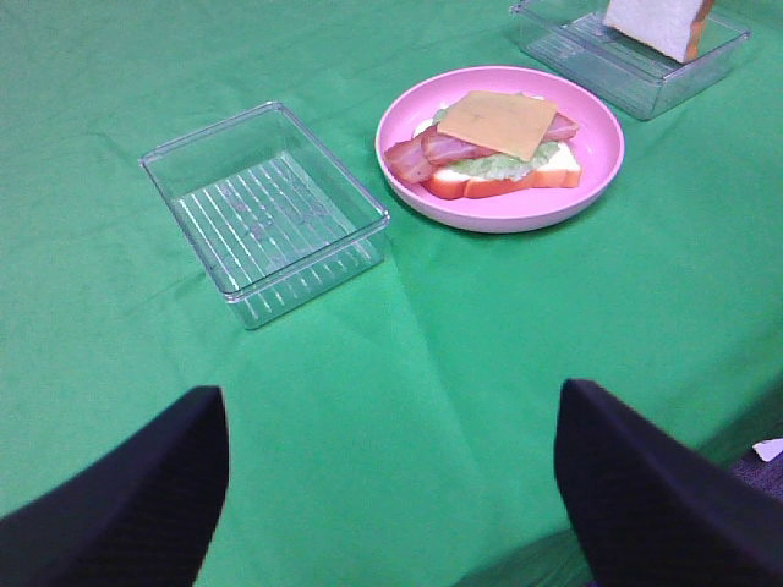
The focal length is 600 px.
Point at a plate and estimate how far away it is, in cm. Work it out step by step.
Position in the image: (534, 208)
Opposite edges: (376, 149), (624, 149)
Size in the image = 624 − 376 = 248 px
Physical size ≈ 20.8 cm
Distance = focal length × physical size / size in the image = 600 × 20.8 / 248 = 50.3 cm
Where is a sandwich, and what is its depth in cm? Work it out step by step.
Position in the image: (496, 143)
Opposite edges: (387, 149), (570, 138)
Size in the image = √((570 − 387)² + (149 − 138)²) = 183 px
Physical size ≈ 15.9 cm
Distance = focal length × physical size / size in the image = 600 × 15.9 / 183 = 52.1 cm
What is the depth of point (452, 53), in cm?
67.3
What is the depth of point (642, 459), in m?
0.087
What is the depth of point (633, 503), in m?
0.090
